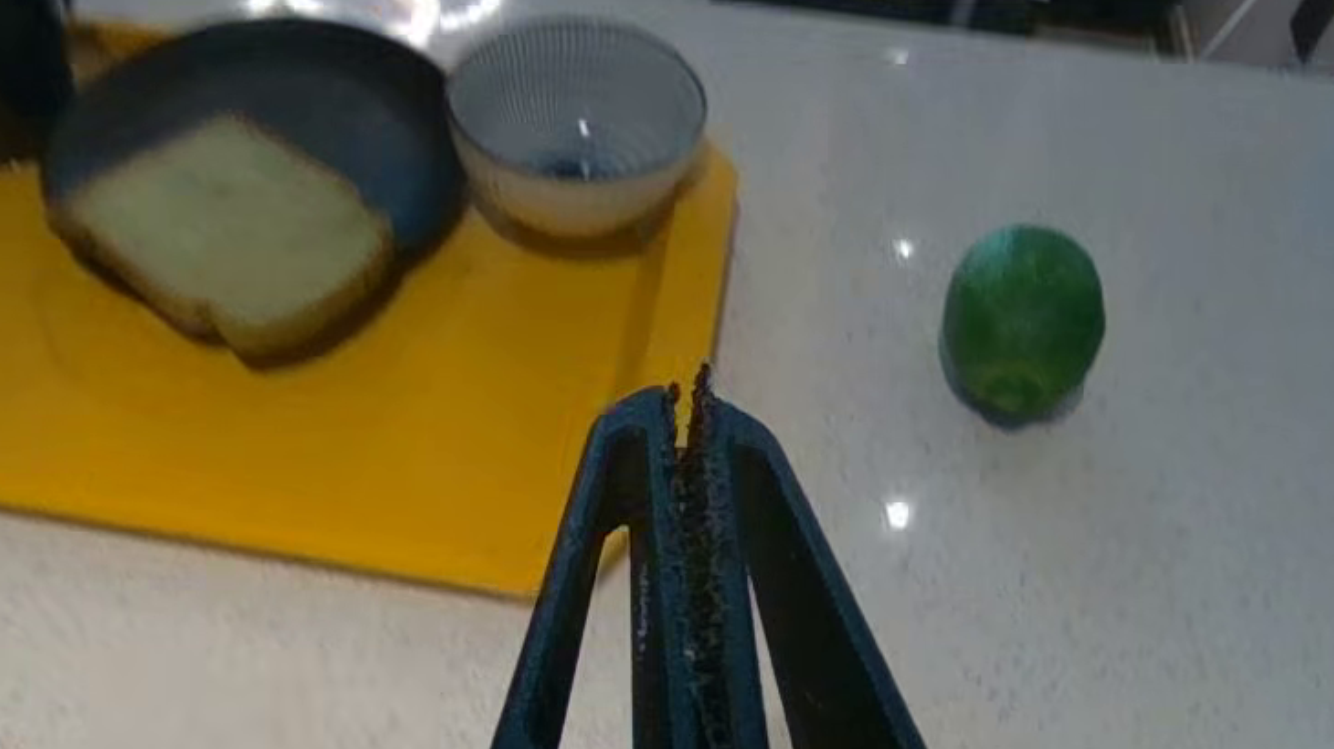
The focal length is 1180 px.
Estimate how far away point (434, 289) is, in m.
0.542
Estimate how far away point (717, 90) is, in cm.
65.4
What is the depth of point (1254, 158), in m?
0.615
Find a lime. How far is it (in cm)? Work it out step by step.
Location: (1020, 320)
Edge pixels: (946, 301), (1098, 351)
Apparent size = √((1098 − 946)² + (351 − 301)²) = 160 px
True size ≈ 6.4 cm
Distance from the camera = focal length × true size / apparent size = 1180 × 6.4 / 160 = 47.2 cm
